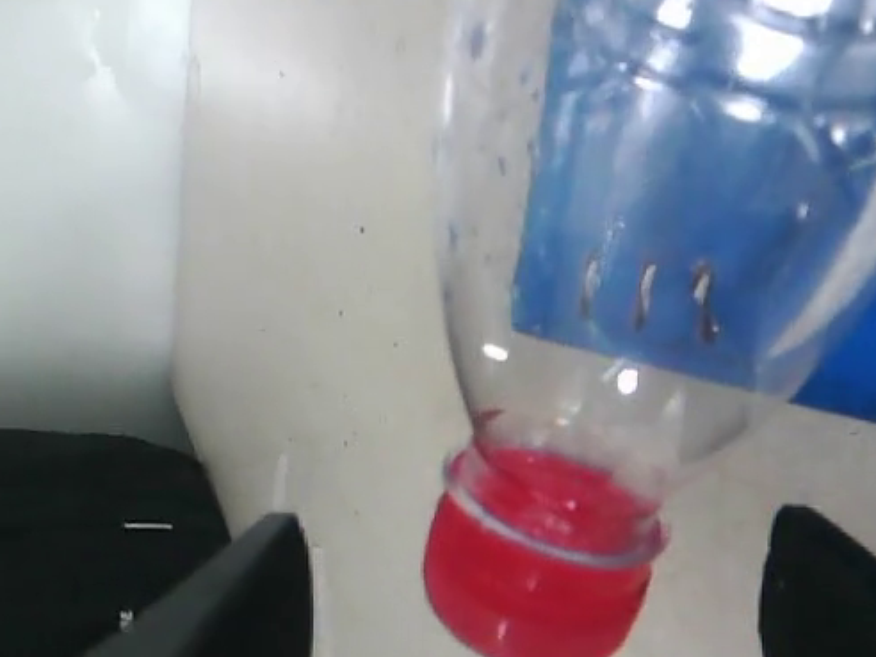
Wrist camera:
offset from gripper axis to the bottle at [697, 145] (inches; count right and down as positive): (1.2, -2.0)
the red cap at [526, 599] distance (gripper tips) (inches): 0.4
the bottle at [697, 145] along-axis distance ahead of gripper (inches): 2.1
